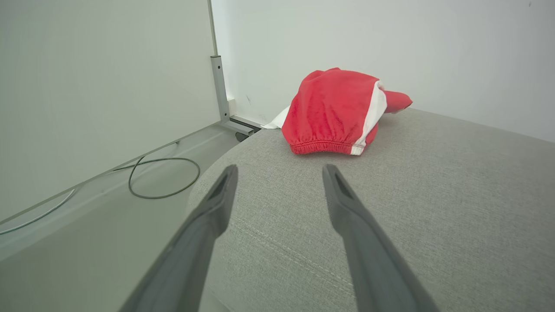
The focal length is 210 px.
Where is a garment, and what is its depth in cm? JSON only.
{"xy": [333, 112], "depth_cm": 30.1}
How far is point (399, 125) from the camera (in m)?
0.389
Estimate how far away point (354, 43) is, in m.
0.657
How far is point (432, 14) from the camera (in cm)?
52.1
